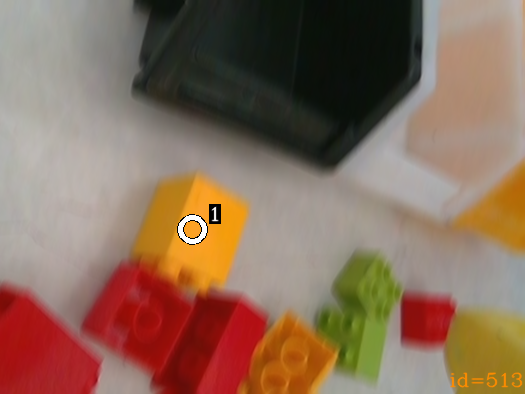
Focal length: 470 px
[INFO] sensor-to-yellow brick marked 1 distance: 193 mm
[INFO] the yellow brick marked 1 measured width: 43 mm
